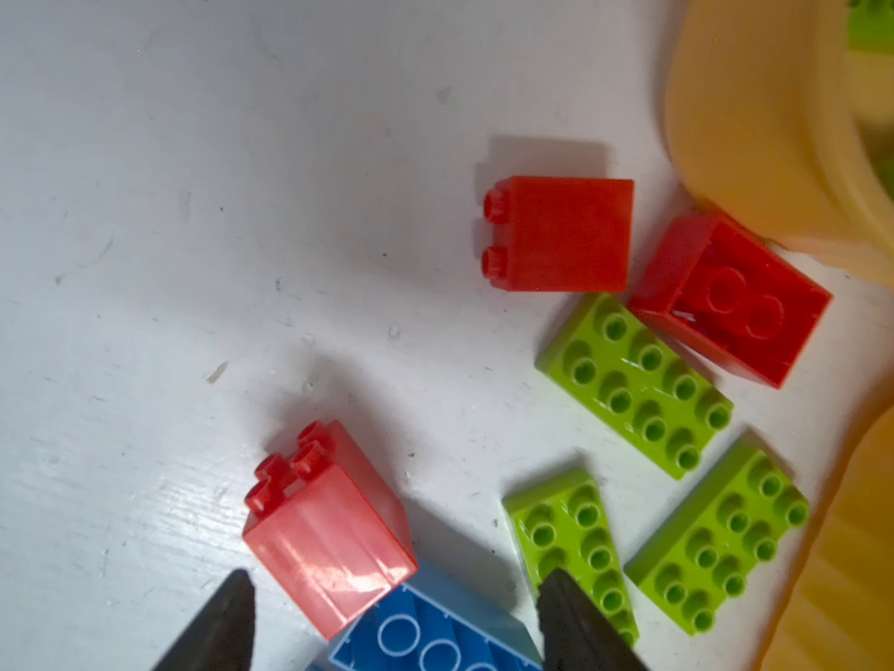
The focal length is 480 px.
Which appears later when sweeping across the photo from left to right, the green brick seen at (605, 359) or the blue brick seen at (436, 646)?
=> The green brick
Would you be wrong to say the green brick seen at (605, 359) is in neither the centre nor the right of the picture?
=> Yes
